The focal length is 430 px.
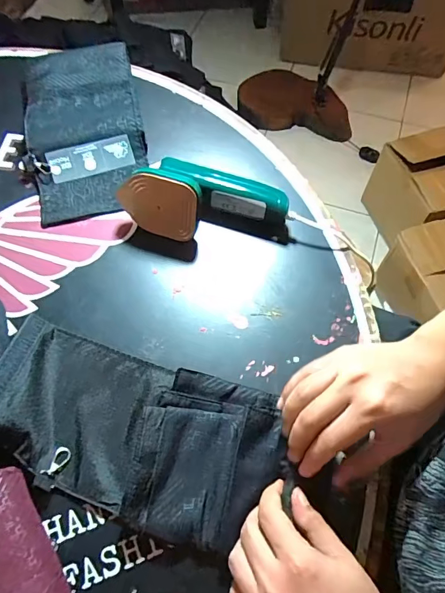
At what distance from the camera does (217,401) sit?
0.417m

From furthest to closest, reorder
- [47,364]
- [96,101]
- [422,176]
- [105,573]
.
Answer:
[422,176]
[96,101]
[47,364]
[105,573]

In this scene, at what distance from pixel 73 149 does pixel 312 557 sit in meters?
0.508

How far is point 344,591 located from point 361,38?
1485mm

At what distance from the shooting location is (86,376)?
438 millimetres

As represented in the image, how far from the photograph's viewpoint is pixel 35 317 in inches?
17.47

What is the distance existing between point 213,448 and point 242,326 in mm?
130

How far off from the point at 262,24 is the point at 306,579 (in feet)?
6.213

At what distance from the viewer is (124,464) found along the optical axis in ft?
1.295

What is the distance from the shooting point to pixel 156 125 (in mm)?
592

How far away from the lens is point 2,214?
0.525m

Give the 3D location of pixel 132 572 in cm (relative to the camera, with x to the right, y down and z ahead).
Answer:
(-7.7, 23.5, 36.4)

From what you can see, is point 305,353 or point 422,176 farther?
point 422,176

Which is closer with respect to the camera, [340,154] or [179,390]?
[179,390]

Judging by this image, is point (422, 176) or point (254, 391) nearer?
point (254, 391)

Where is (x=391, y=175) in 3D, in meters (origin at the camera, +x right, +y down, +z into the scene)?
(0.412, -0.295, 1.037)

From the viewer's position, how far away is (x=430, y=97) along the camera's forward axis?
1356mm

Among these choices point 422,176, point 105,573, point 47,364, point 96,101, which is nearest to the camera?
point 105,573

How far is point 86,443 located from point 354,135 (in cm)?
120.7

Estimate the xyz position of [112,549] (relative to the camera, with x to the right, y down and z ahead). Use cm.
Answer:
(-9.6, 22.0, 37.1)

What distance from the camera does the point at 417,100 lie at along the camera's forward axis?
1350 millimetres

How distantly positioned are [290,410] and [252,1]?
1718 mm

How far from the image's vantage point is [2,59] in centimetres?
66.1
